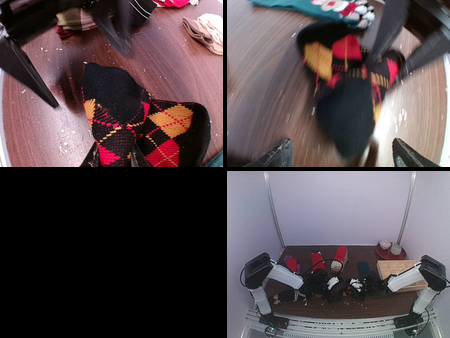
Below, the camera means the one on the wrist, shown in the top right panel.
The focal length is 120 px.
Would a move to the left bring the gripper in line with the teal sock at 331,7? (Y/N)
Y
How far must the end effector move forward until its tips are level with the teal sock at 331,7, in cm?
It's 14cm.
